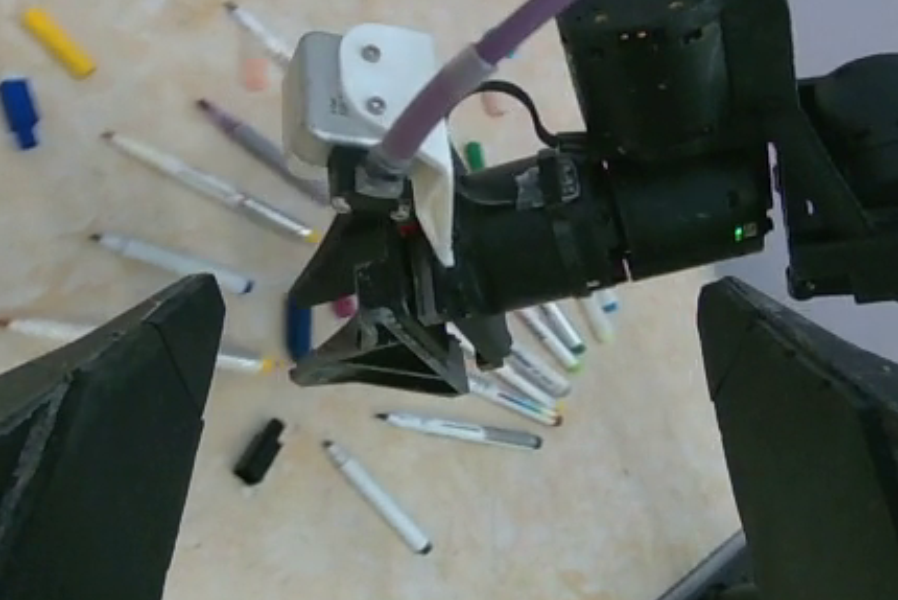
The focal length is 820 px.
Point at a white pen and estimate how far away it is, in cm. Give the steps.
Position in the image: (347, 465)
Opposite edges: (324, 442), (428, 551)
Apparent size = √((428 − 324)² + (551 − 442)²) = 151 px
Real size ≈ 8.5 cm
Distance = focal length × real size ÷ apparent size = 820 × 8.5 ÷ 151 = 46.2 cm
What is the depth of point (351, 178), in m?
0.239
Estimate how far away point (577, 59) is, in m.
0.251
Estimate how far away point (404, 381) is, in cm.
35.0
